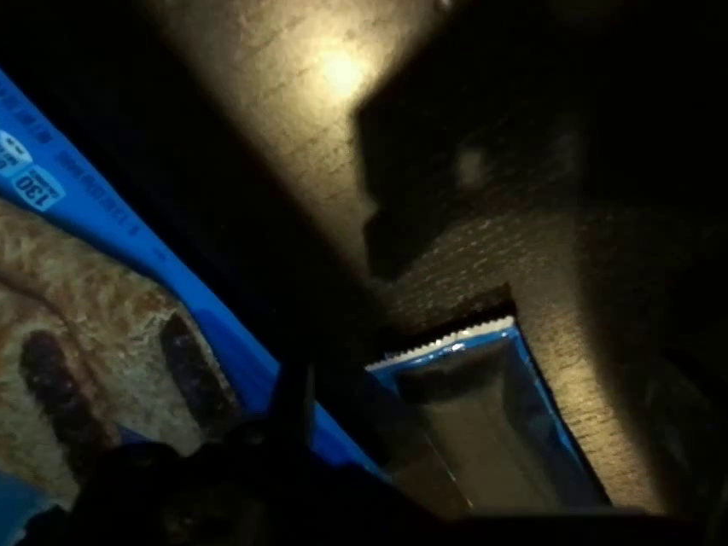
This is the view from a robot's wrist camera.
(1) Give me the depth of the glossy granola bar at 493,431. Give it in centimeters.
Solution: Depth: 22.3 cm.
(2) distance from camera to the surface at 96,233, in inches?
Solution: Estimated at 7.0 in.
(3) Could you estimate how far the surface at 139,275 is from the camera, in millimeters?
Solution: Approximately 183 mm.
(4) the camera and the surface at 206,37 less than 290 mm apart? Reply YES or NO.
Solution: YES
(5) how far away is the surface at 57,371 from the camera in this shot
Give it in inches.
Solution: That's 6.0 in.
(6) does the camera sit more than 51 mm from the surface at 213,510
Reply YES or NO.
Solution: YES
